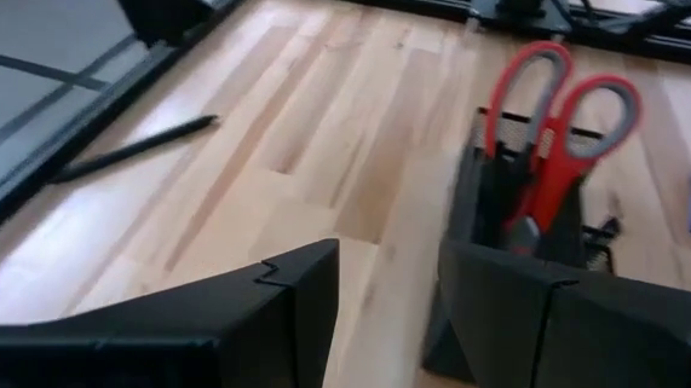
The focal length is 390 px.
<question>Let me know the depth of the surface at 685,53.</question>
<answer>around 46.1 cm</answer>
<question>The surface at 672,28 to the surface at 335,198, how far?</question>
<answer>around 50.3 cm</answer>
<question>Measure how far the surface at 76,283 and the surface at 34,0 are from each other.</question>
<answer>around 291.2 cm</answer>
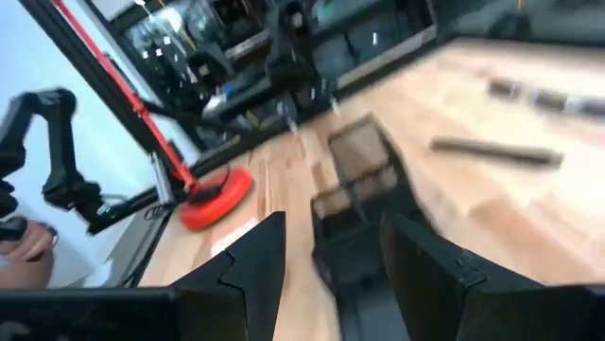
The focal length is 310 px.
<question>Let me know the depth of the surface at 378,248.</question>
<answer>around 31.0 cm</answer>
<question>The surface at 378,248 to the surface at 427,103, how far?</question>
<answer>around 31.0 cm</answer>
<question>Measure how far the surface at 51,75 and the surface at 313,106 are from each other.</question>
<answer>around 307.9 cm</answer>
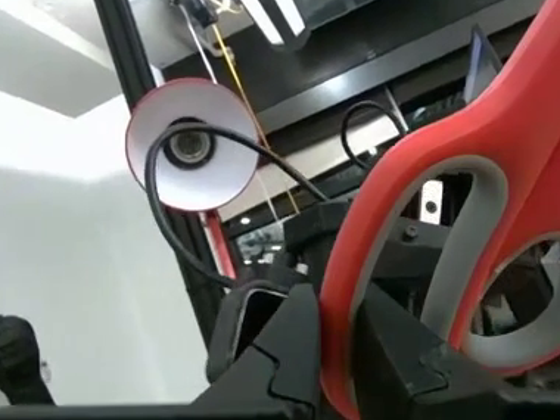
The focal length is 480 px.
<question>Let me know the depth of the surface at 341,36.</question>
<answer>around 337.1 cm</answer>
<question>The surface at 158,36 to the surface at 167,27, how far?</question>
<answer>around 9.1 cm</answer>
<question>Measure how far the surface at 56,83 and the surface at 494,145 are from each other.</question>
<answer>around 364.2 cm</answer>
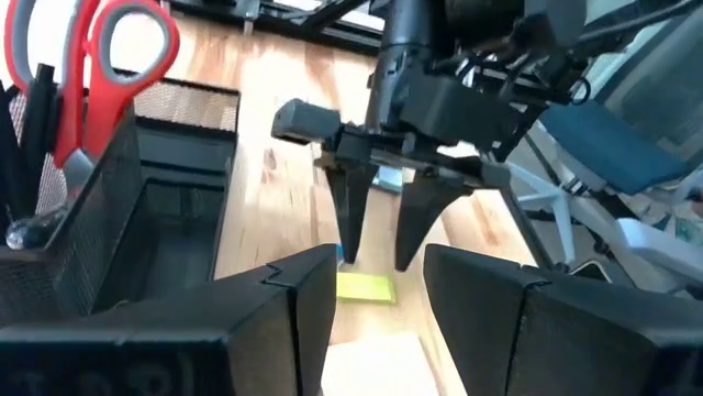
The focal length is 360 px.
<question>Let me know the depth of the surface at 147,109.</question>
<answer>around 31.2 cm</answer>
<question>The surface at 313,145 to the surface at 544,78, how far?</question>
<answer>around 50.4 cm</answer>
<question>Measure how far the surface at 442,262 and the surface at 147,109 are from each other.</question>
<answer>around 31.4 cm</answer>
